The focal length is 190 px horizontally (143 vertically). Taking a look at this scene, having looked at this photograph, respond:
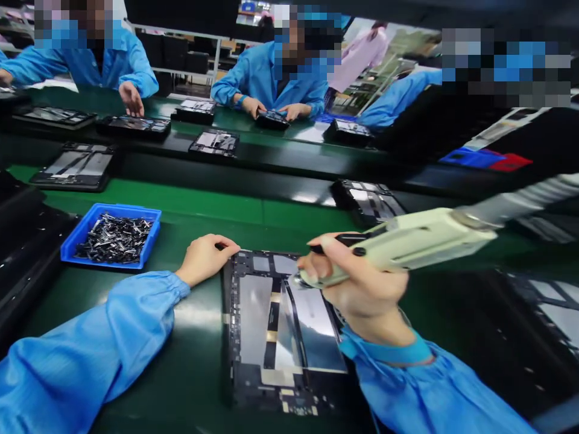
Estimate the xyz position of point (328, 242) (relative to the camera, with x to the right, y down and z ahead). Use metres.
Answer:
(0.029, 0.029, 0.189)

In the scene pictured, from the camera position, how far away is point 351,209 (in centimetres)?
63.2

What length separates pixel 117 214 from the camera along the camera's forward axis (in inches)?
10.23

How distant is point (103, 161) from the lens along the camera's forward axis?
35.6 centimetres

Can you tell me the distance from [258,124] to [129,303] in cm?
104.7

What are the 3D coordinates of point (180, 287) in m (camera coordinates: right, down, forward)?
(-0.129, 0.121, 0.211)

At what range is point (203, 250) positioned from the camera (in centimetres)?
26.6

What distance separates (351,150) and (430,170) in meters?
0.346

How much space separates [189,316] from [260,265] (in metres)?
0.153

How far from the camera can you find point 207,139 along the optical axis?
0.640 m

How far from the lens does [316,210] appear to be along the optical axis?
59.1cm

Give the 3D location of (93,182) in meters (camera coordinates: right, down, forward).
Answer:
(-0.427, -0.110, 0.302)

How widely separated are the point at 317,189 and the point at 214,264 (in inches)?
19.03

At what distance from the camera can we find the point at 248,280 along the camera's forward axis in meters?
0.307

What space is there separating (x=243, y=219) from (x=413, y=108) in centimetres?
101.4

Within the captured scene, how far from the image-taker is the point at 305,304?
0.401 m

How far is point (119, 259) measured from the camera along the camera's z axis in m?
0.223
